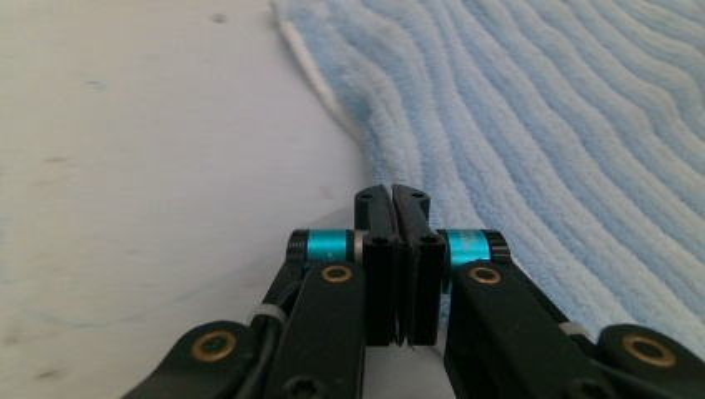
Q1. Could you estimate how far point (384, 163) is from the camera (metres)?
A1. 0.131 m.

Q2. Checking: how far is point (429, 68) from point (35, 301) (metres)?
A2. 0.160 m.

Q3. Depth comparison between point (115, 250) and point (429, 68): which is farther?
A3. Point (429, 68).

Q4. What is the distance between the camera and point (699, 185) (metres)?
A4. 0.143 m.

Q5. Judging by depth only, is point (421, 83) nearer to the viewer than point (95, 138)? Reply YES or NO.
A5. NO.

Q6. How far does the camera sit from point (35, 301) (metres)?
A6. 0.094 m.

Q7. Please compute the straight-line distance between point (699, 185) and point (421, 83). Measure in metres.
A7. 0.118 m.

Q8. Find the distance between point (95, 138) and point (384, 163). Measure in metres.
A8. 0.100 m.

